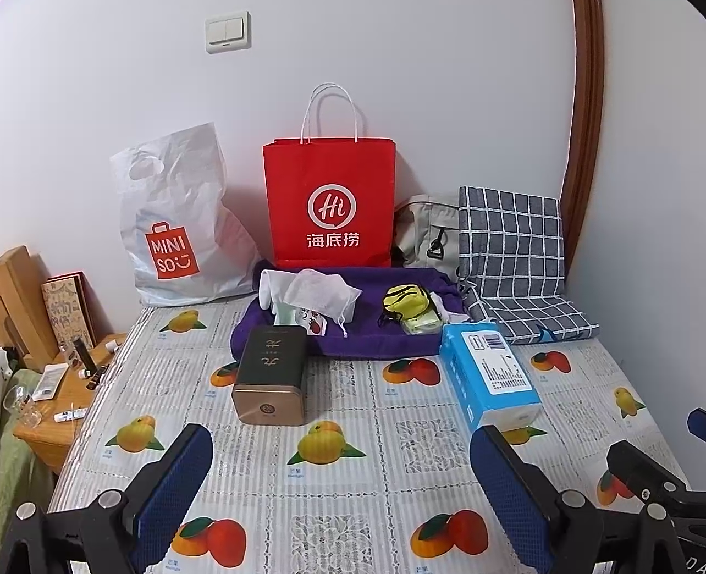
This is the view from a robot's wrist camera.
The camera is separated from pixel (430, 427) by 386 mm.
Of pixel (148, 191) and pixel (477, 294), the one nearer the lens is pixel (148, 191).
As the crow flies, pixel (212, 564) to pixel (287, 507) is 103 mm.
